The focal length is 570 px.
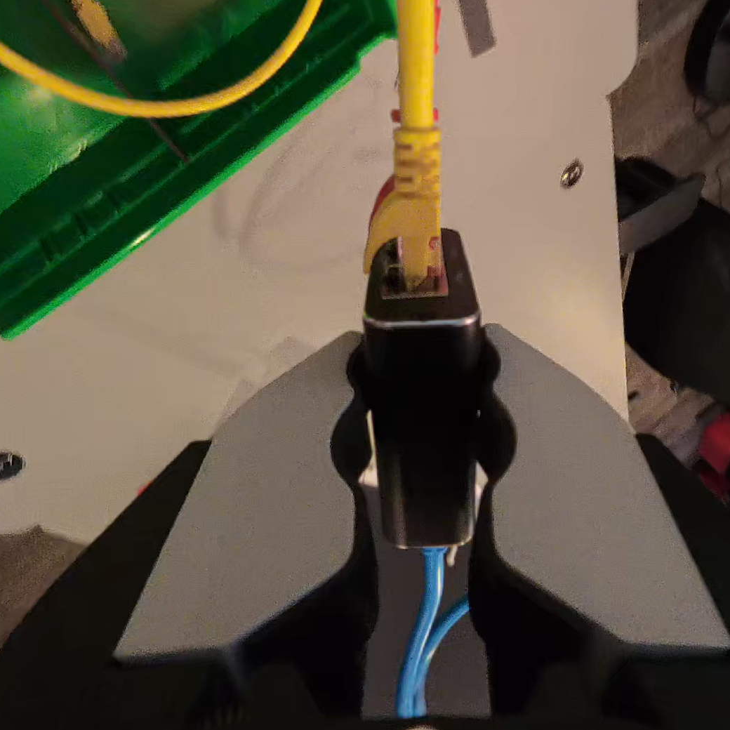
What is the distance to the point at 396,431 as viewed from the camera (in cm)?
11.2

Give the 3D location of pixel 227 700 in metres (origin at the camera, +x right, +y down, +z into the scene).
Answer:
(-0.015, 0.038, 0.066)

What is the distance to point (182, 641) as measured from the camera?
6.7 centimetres

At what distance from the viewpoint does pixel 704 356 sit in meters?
1.18

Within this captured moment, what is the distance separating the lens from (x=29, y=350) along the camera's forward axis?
45.3 centimetres

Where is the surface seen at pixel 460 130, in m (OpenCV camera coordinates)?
(0.092, -0.211, 0.504)

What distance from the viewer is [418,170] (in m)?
0.10

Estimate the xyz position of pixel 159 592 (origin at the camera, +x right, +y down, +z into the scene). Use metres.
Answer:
(-0.024, 0.028, 0.073)

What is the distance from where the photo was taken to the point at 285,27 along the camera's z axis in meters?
0.36

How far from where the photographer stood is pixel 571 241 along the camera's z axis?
28.75 inches

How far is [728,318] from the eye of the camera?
3.531 ft

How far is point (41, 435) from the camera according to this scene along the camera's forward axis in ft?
1.66
